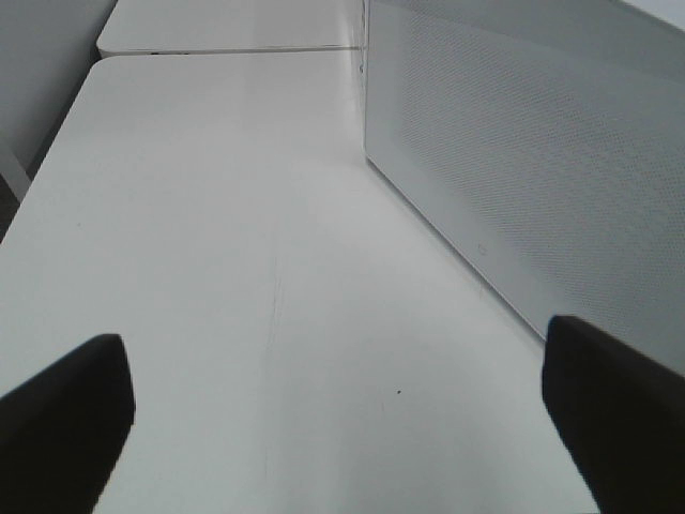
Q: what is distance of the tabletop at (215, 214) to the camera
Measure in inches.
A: 19.9 inches.
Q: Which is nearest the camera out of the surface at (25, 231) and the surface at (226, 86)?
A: The surface at (25, 231).
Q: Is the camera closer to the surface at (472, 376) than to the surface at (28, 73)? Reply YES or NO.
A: YES.
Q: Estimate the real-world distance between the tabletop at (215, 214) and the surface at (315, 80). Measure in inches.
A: 9.5 inches.
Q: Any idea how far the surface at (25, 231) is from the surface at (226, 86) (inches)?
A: 11.1 inches.
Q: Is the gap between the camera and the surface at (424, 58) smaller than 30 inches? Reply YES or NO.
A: YES.
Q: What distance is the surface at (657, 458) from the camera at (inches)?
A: 3.3 inches.
